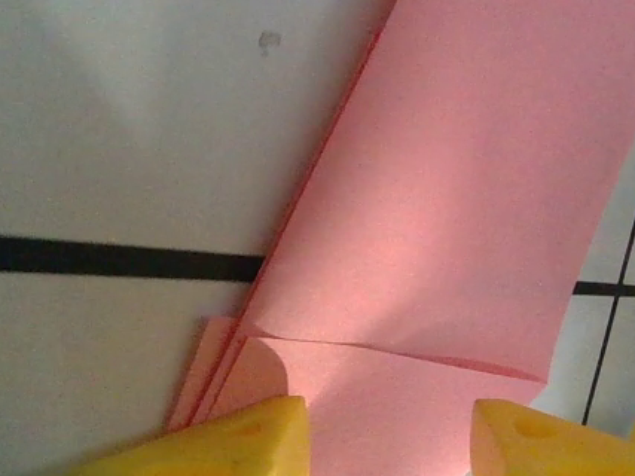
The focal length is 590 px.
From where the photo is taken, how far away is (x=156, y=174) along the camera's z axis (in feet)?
0.242

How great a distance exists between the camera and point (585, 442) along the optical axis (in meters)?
0.073

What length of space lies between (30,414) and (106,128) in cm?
3.4

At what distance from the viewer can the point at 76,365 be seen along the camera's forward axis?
73mm

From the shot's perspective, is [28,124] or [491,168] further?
[491,168]

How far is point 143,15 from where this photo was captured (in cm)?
6.8

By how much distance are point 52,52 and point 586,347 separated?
15.8cm

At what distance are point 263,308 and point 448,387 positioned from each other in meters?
0.054

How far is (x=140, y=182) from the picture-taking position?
7.3 centimetres

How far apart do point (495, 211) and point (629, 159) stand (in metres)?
0.066

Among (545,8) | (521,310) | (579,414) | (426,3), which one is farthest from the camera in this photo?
(579,414)

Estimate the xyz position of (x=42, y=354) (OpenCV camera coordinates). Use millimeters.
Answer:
(-31, 13, 71)

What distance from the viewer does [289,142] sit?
8.5 centimetres

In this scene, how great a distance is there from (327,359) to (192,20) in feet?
0.184

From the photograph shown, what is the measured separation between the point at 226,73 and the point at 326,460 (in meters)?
0.067

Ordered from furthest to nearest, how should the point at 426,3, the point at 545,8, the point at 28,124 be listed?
1. the point at 545,8
2. the point at 426,3
3. the point at 28,124

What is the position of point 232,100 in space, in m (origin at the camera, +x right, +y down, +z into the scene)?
(-0.011, -0.018, 0.077)

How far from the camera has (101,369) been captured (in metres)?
0.075

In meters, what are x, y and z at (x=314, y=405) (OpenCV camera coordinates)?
(0.000, 0.028, 0.099)

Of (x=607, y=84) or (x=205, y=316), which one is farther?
(x=607, y=84)

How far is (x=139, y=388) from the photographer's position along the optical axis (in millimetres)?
79

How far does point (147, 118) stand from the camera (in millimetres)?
71

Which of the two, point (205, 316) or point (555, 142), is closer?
point (205, 316)
